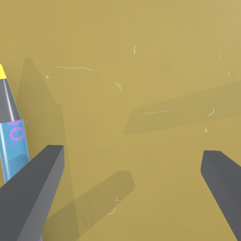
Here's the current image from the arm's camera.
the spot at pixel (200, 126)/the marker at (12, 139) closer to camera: The marker at (12, 139).
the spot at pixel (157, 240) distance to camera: 147 millimeters.
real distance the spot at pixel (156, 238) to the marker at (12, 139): 100 millimeters.
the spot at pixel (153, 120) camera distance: 136 millimeters.
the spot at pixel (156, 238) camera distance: 147 millimeters.
